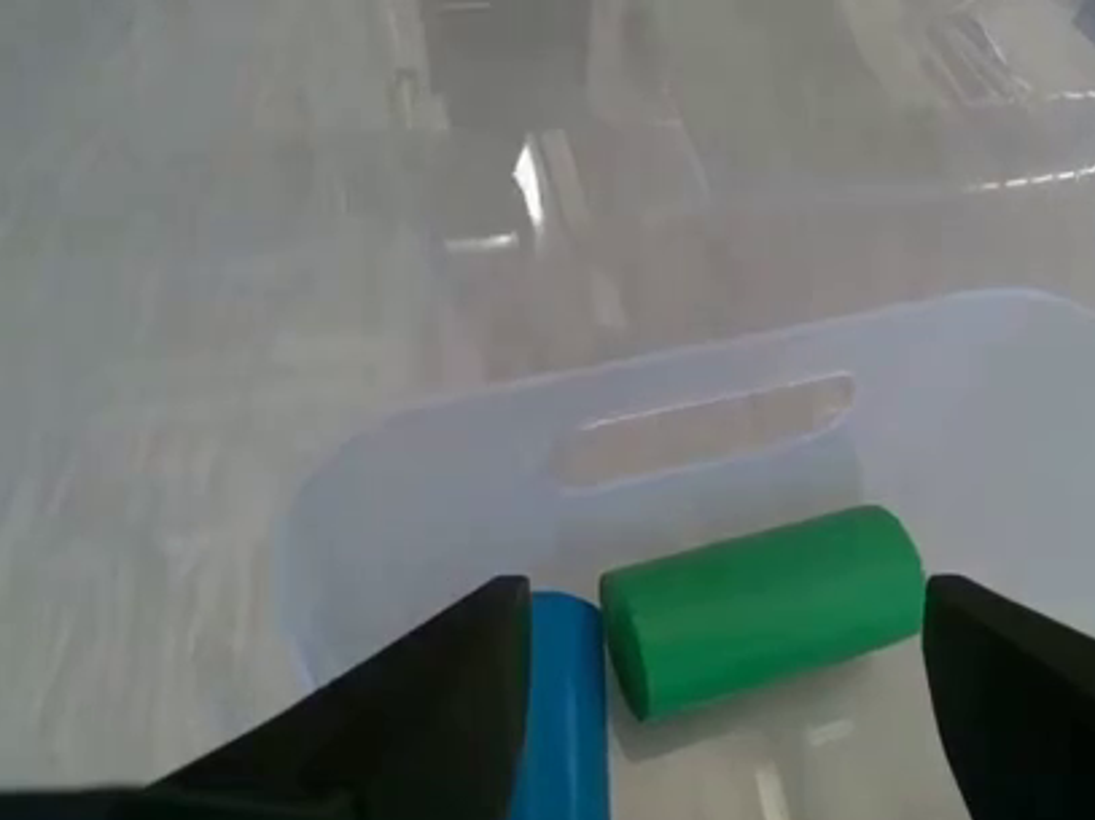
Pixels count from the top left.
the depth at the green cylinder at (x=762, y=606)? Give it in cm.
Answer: 16.7 cm.
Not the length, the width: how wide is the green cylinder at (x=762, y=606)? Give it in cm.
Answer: 2.8 cm.
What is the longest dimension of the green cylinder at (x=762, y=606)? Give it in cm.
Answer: 6.4 cm.
